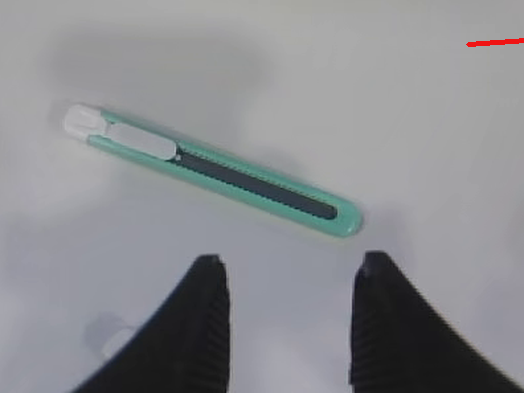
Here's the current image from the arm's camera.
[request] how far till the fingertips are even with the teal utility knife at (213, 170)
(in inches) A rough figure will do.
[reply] 5 inches
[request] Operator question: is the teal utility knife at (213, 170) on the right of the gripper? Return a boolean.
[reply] false
